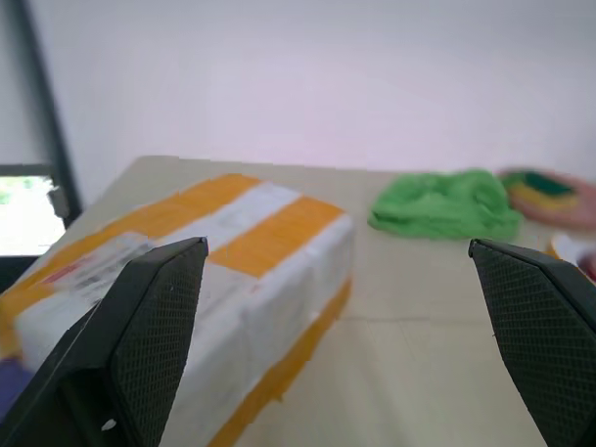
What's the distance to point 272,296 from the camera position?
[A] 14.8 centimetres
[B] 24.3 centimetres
[B]
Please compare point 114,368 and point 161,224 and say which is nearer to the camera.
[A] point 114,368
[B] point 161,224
[A]
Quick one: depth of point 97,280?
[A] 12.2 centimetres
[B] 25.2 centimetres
[B]
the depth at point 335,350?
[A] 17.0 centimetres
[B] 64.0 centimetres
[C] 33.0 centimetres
[C]
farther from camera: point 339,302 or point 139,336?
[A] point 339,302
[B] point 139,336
[A]
